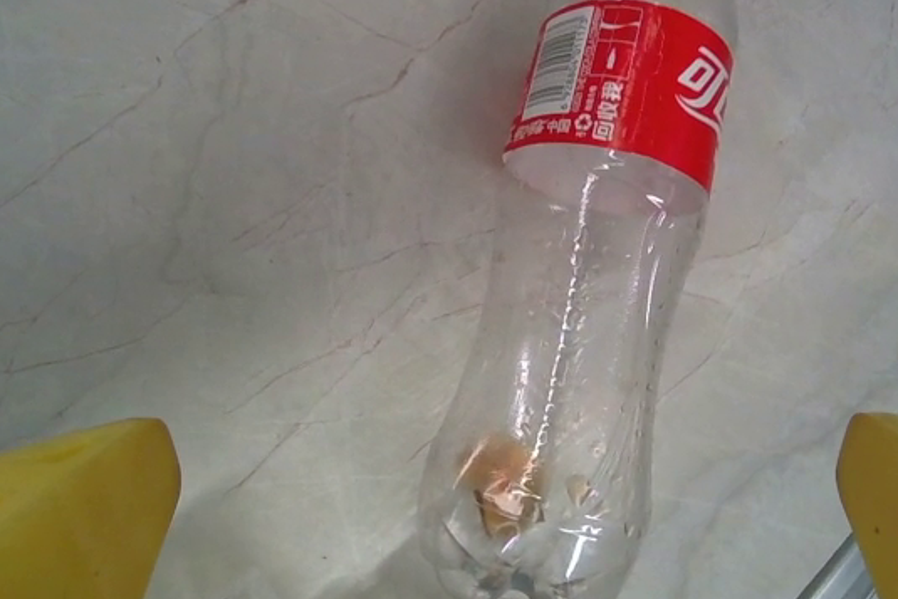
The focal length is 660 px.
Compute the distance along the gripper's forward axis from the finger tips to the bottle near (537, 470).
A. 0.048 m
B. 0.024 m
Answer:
A
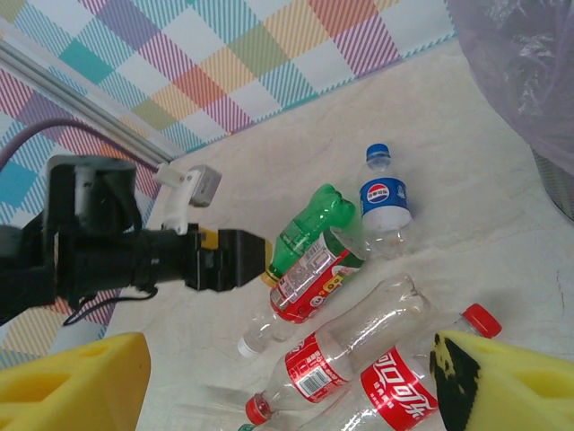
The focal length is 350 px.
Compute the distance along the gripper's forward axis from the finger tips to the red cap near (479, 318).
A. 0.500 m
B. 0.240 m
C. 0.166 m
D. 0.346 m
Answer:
C
